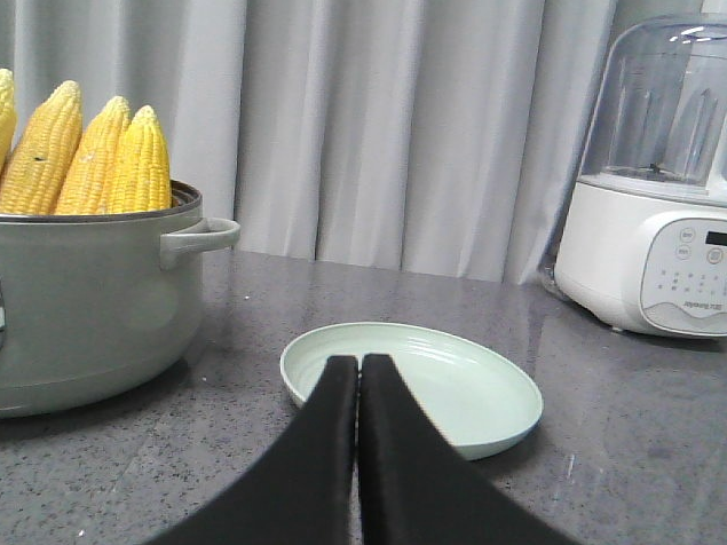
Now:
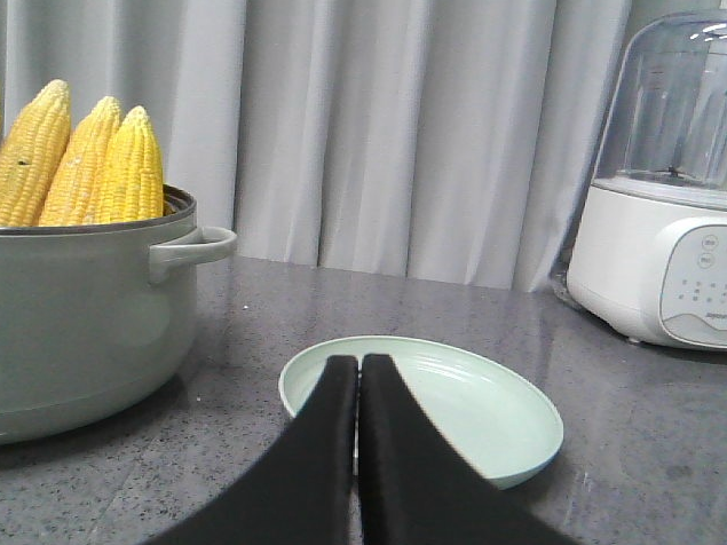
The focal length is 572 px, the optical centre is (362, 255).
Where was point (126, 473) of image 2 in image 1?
[140, 442]
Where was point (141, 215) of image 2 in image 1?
[150, 207]
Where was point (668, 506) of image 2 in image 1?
[638, 474]
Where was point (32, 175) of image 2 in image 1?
[47, 170]
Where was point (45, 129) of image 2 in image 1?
[59, 128]
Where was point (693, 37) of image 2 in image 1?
[672, 39]
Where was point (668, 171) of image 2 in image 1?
[650, 167]
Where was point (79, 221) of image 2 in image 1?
[92, 213]
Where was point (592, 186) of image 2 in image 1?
[578, 182]
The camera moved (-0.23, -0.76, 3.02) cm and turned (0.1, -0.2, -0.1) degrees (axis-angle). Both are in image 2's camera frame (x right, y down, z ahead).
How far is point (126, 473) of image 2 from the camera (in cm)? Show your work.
Match in image 1: (140, 442)
Lens distortion: small
Without the rotation = (140, 442) rotated by (-0.1, 0.2, 0.1) degrees = (142, 442)
Disparity in y = 442 − 473 = -31 px
Pixels from centre = 442 − 255 = 187 px
Depth = (focal length × move down − pixels from centre × move ahead) / disparity = (572 × (-0.76) − 187 × 3.02) / (-31) = (-434.72 − 564.74) / (-31) = -999.46 / (-31) = 32.2 cm
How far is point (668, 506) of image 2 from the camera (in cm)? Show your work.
Match in image 1: (638, 474)
Lens distortion: small
Without the rotation = (638, 474) rotated by (-0.1, 0.2, 0.1) degrees = (640, 476)
Disparity in y = 476 − 506 = -30 px
Pixels from centre = 476 − 255 = 221 px
Depth = (focal length × move down − pixels from centre × move ahead) / disparity = (572 × (-0.76) − 221 × 3.02) / (-30) = (-434.72 − 667.42) / (-30) = -1102.14 / (-30) = 36.7 cm
